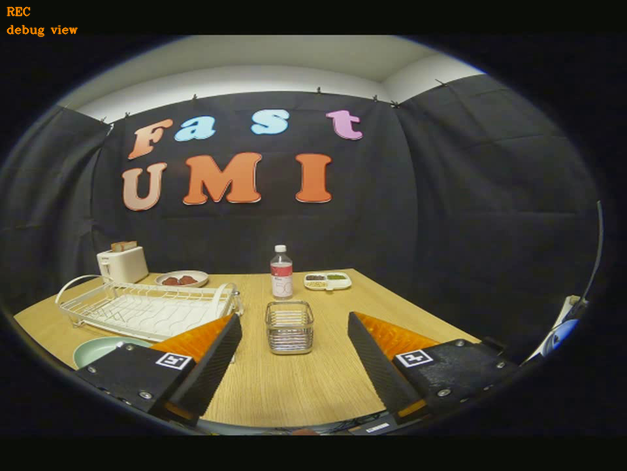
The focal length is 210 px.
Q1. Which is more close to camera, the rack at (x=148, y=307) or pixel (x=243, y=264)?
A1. the rack at (x=148, y=307)

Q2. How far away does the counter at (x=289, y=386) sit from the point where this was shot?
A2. about 0.232 m

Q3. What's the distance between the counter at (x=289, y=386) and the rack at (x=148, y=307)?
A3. about 0.437 m

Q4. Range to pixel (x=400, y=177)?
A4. about 0.944 m

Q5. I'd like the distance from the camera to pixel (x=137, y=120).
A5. about 0.725 m

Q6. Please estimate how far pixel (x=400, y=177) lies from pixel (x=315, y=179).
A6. about 0.414 m

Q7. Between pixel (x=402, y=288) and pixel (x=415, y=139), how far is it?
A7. about 0.854 m

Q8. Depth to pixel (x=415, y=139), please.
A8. about 0.885 m

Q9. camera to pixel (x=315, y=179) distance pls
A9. about 0.901 m

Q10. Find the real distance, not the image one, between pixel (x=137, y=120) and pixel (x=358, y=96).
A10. about 1.296 m

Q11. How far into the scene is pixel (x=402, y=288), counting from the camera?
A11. about 0.983 m

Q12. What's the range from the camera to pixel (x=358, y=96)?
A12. about 0.973 m

